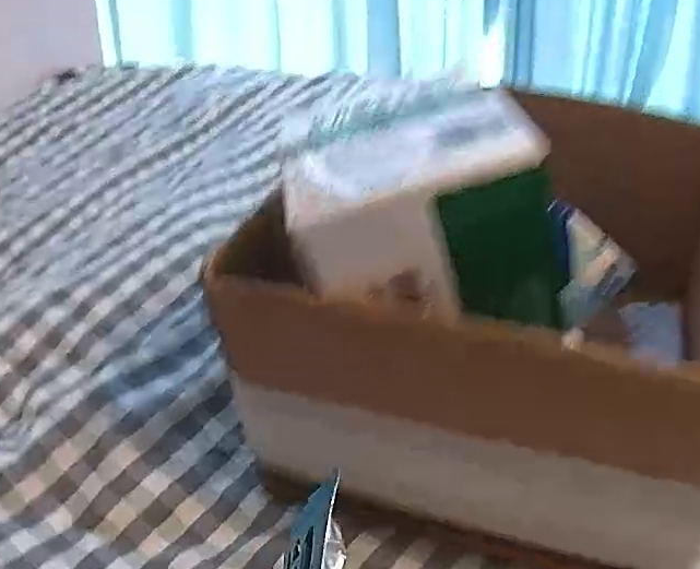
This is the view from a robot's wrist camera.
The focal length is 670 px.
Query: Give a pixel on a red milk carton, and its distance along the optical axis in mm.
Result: There isn't a red milk carton in this view.
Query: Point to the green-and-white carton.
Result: (417, 211)
